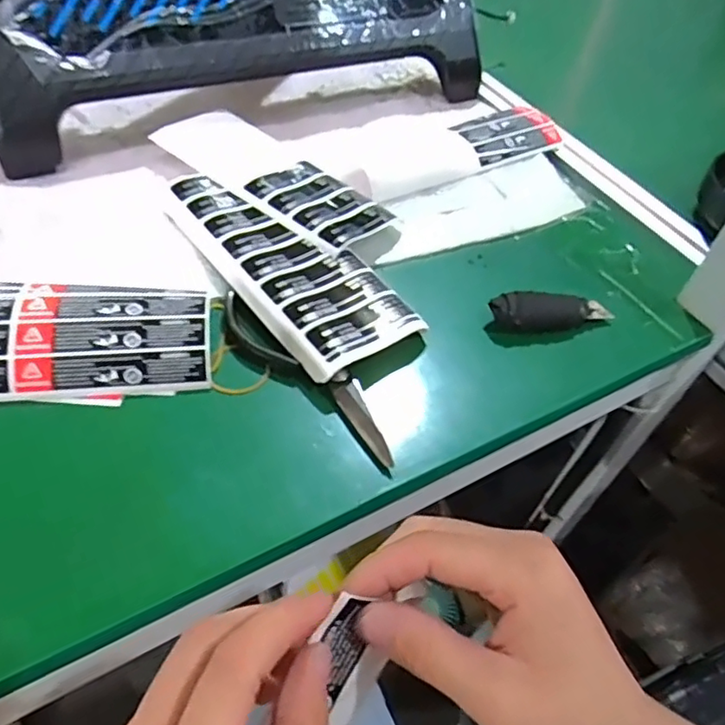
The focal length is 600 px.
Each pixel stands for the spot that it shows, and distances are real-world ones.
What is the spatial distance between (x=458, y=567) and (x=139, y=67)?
1.625 ft

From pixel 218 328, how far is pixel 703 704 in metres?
0.478

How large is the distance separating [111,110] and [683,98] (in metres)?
1.131

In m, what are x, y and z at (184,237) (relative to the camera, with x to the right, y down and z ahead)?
(-0.143, -0.100, 0.478)

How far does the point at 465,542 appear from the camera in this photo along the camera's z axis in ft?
0.727

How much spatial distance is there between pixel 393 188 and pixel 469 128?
0.113 m

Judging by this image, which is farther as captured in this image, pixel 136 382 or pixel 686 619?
pixel 686 619

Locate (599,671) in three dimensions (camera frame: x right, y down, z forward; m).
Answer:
(0.083, 0.108, 0.208)

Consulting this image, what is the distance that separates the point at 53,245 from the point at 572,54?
4.368 ft

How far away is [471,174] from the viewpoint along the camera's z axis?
1.831 ft

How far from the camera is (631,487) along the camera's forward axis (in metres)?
1.086

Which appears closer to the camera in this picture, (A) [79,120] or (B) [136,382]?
(B) [136,382]

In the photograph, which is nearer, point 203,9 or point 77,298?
point 77,298

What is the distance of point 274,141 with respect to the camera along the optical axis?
1.820ft

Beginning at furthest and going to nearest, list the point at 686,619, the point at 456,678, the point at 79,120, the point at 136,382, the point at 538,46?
the point at 538,46
the point at 686,619
the point at 79,120
the point at 136,382
the point at 456,678

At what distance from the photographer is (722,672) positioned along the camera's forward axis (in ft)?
1.591

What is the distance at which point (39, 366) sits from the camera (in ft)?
1.247

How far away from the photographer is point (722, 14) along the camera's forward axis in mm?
1019

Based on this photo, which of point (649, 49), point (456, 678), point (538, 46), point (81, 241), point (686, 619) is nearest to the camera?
point (456, 678)

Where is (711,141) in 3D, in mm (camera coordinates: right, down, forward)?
(707, -447, 1205)

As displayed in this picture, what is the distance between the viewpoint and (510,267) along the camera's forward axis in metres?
0.500

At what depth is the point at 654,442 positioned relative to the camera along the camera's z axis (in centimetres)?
114.5

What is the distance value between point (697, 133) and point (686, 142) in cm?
3.1
